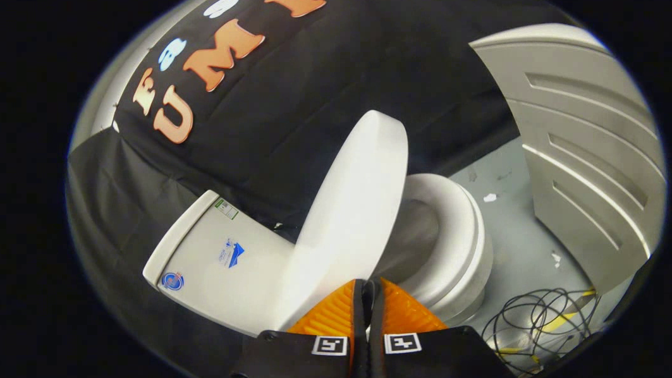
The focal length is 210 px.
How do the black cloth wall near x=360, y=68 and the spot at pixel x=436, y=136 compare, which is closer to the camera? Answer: The black cloth wall near x=360, y=68.
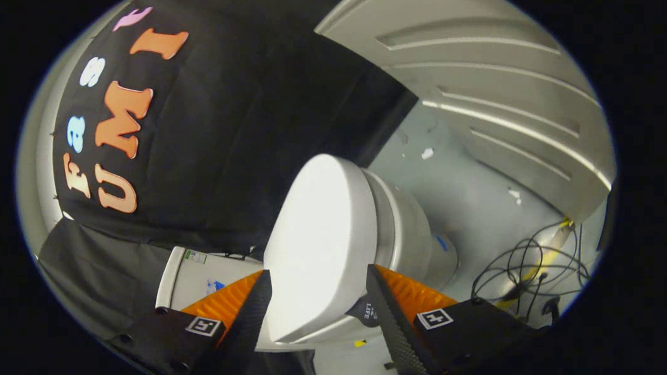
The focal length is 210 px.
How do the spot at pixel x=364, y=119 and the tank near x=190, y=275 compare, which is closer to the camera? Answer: The tank near x=190, y=275.
